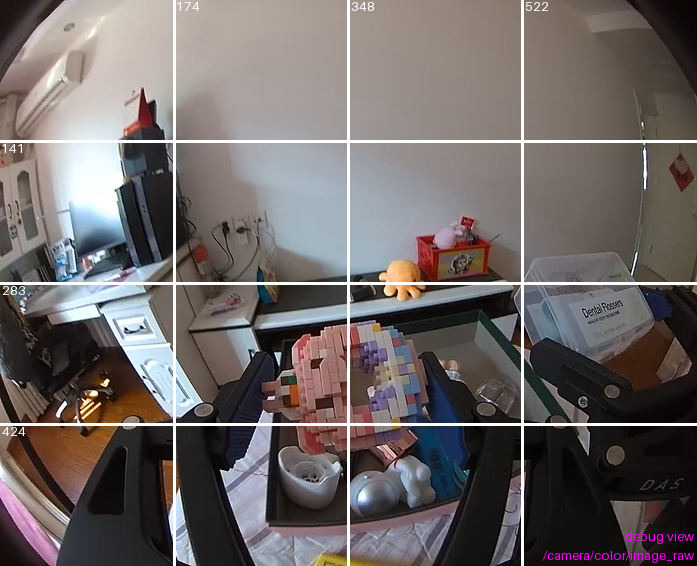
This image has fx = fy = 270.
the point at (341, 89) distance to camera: 101 centimetres
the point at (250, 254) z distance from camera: 127 centimetres
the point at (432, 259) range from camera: 118 centimetres
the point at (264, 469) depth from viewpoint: 23 centimetres
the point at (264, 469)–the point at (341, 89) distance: 137 centimetres
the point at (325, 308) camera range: 111 centimetres
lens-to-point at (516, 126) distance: 111 centimetres
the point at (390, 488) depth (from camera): 17 centimetres
